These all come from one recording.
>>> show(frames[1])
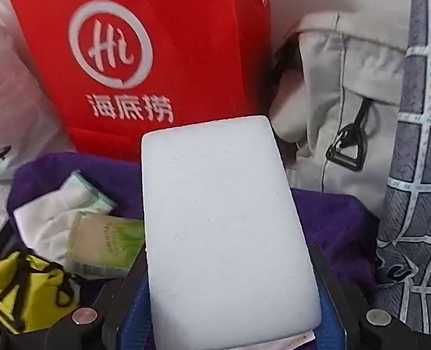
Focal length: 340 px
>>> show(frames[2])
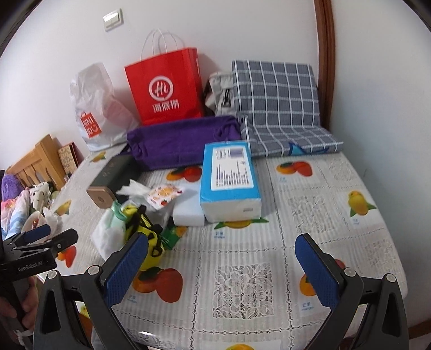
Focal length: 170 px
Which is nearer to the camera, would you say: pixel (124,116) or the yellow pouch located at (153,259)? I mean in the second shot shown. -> Looks like the yellow pouch located at (153,259).
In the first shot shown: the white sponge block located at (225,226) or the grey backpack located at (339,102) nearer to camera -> It's the white sponge block.
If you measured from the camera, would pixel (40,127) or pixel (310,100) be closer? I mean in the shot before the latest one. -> Pixel (310,100), I think.
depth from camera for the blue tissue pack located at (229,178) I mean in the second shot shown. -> Around 270 mm.
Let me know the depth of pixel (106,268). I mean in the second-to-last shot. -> Looks like 248 mm.
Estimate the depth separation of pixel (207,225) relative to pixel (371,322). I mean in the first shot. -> Looks like 36 mm.
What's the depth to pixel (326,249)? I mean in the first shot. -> 242 mm.
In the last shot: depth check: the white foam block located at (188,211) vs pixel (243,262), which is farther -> Probably the white foam block located at (188,211).
